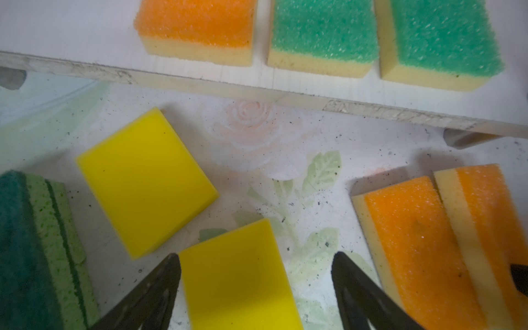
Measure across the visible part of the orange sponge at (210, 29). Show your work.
True size ≈ 7.0 cm
Edge pixels: (134, 23), (252, 33)
Size in pixels = √((252 - 134)² + (33 - 23)²) = 118 px
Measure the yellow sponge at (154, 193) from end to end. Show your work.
True size ≈ 8.5 cm
Edge pixels: (116, 133), (177, 229)
Size in pixels = √((177 - 116)² + (229 - 133)²) = 114 px
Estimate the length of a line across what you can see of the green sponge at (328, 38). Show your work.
True size ≈ 6.8 cm
Edge pixels: (271, 38), (376, 38)
Size in pixels = 376 - 271 = 105 px
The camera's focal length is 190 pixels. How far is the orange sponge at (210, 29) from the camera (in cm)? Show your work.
Distance = focal length · true size / size in pixels = 190 · 7.0 / 118 = 11.3 cm
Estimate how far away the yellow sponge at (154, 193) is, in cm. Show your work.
Distance = focal length · true size / size in pixels = 190 · 8.5 / 114 = 14.2 cm
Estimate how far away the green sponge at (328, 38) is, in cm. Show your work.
Distance = focal length · true size / size in pixels = 190 · 6.8 / 105 = 12.3 cm
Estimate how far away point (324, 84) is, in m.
0.130
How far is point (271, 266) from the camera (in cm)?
13.5
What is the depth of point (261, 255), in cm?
13.6
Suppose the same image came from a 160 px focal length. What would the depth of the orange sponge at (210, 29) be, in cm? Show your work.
Distance = focal length · true size / size in pixels = 160 · 7.0 / 118 = 9.5 cm
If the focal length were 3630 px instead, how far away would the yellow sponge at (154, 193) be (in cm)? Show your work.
Distance = focal length · true size / size in pixels = 3630 · 8.5 / 114 = 270.7 cm
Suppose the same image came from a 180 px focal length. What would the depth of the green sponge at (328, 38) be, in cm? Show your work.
Distance = focal length · true size / size in pixels = 180 · 6.8 / 105 = 11.7 cm
